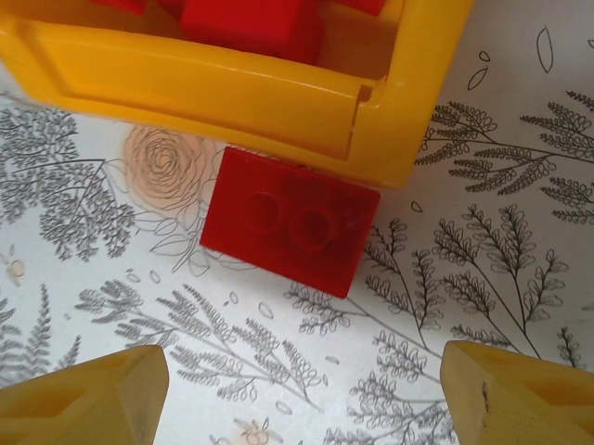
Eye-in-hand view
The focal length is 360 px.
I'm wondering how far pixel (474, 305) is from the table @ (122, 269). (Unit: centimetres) Looks like 13.3 cm.
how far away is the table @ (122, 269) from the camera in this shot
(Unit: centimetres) Depth: 14.8 cm.
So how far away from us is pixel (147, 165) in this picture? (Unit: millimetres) Estimated at 142 mm.
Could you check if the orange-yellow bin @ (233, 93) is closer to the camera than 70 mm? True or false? false
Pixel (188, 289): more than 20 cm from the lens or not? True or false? false
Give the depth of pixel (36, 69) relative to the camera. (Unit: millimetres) Around 101 mm.
